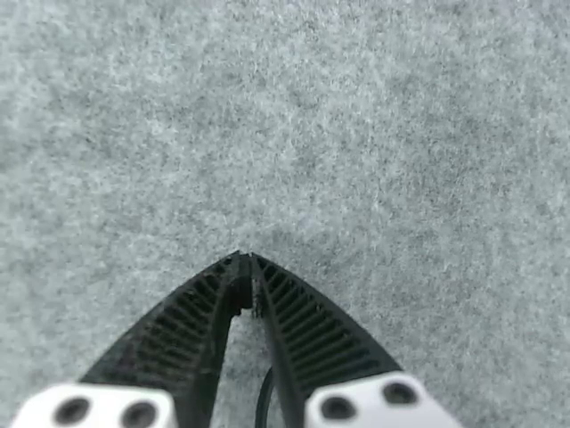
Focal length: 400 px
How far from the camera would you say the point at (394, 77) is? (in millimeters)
149
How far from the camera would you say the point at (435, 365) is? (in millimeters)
141
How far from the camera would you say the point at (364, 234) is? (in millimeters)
142
